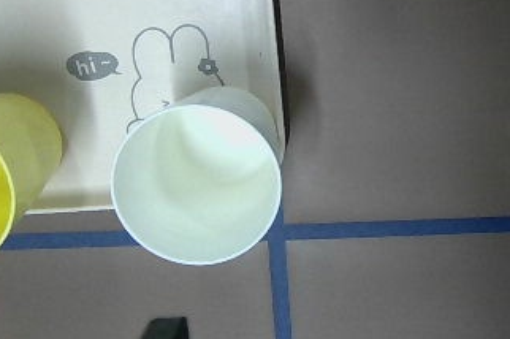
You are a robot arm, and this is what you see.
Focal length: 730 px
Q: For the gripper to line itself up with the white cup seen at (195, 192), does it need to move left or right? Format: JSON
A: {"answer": "left"}
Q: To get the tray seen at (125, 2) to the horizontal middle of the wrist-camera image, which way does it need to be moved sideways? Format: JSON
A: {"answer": "right"}
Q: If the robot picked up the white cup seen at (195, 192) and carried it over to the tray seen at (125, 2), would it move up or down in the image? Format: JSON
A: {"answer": "up"}
